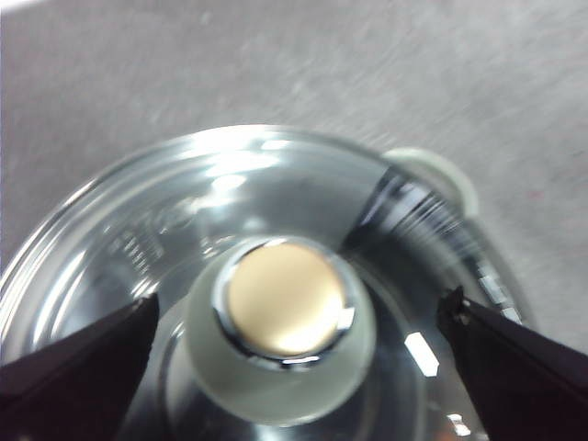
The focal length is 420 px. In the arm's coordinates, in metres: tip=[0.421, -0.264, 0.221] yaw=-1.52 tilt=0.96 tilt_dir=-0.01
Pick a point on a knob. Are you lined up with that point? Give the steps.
Knob: at (285, 368)
Where the gripper would land, going straight down: (298, 313)
Error right in the picture ≈ -0.004 m
Error up in the picture ≈ -0.016 m
Picture right, in the arm's axes = (cos(yaw), sin(yaw)) = (cos(-1.52), sin(-1.52)) = (0.051, -0.999)
Picture up, in the arm's axes = (-sin(yaw), cos(yaw)) = (0.999, 0.051)
Move = error right × picture right + error up × picture up = -0.004 × (0.051, -0.999) + (-0.016) × (0.999, 0.051) = (-0.016, 0.003) m
Target = tip + move = (0.421, -0.264) + (-0.016, 0.003) = (0.405, -0.261) m
Distance to move = √((-0.016)² + 0.003²) = 0.016 m
Lined up (within 0.02 m)? 0.016 < 0.02, so yes
